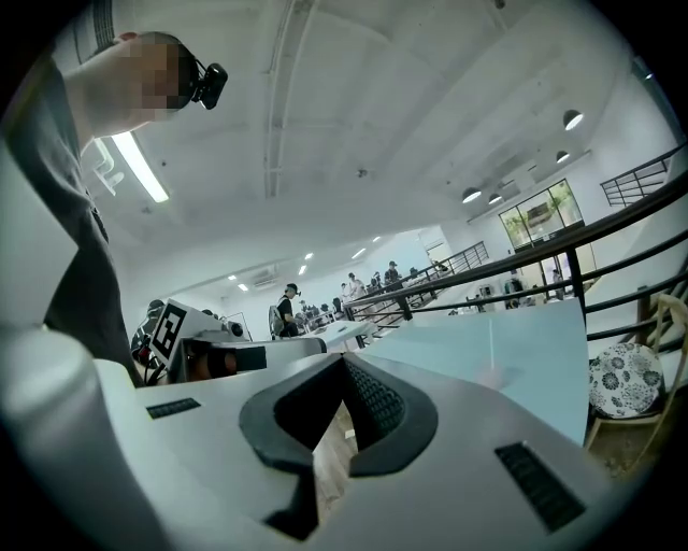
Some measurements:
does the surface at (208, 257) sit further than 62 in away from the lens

Yes.

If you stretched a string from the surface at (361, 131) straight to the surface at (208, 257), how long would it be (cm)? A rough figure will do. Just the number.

346

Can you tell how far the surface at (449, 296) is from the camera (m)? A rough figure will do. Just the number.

3.97

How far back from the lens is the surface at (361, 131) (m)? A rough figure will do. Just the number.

2.32

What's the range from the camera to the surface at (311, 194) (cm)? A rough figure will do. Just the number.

318

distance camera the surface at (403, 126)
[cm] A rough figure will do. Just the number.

239

